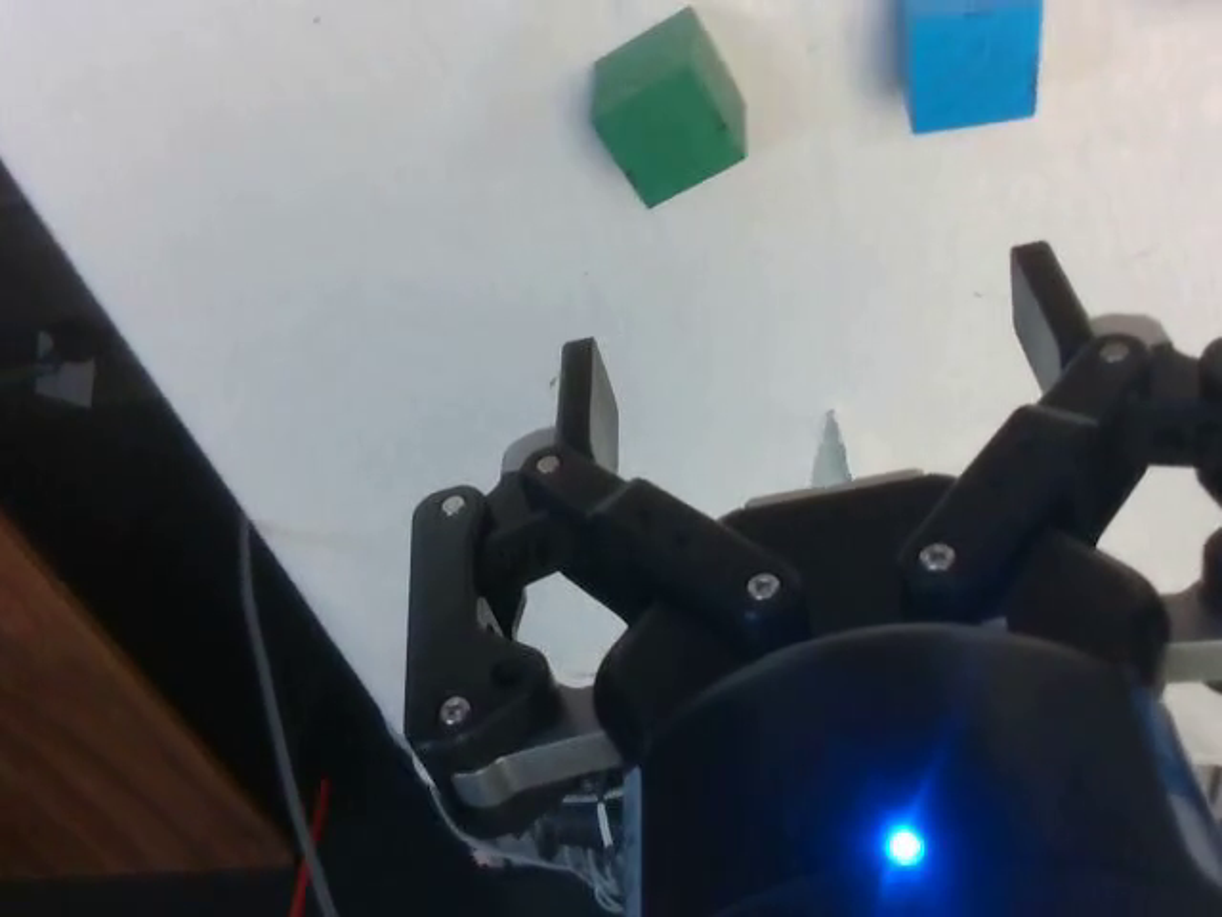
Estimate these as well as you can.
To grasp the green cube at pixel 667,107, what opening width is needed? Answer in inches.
2.4 inches
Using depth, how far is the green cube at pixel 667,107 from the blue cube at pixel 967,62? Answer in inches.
4.6 inches
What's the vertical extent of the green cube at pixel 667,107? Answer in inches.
1.9 inches
